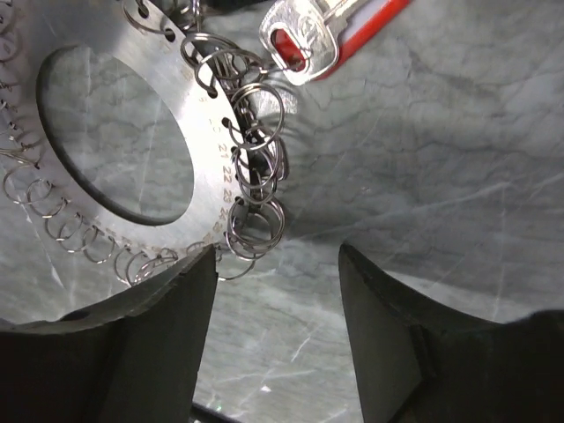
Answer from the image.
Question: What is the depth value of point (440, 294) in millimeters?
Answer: The camera is 146 millimeters from point (440, 294).

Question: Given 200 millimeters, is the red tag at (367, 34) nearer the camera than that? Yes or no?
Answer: yes

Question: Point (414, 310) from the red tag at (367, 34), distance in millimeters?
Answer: roughly 78 millimeters

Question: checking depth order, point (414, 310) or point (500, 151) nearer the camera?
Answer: It looks like point (414, 310) is nearer.

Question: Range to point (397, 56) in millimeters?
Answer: Point (397, 56) sits about 103 millimeters away.

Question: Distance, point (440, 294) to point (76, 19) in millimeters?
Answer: The distance is about 184 millimeters.

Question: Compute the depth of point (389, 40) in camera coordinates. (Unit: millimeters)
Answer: Estimated at 101 millimeters.

